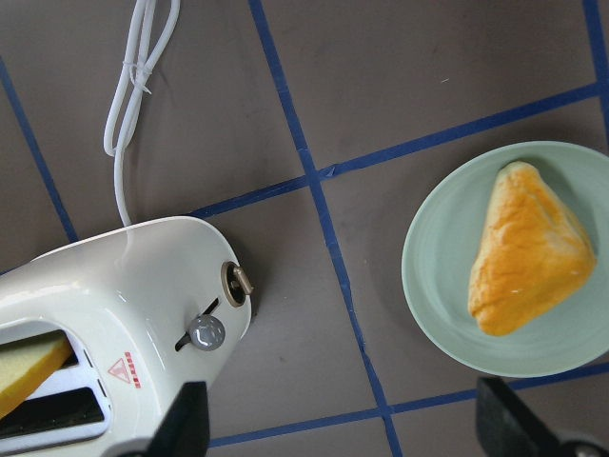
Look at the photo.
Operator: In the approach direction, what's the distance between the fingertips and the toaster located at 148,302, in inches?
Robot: 4.5 inches
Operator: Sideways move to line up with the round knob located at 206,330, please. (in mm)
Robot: 77 millimeters to the left
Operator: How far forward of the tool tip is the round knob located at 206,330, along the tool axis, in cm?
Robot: 12.2 centimeters
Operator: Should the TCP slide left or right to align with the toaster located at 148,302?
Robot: left
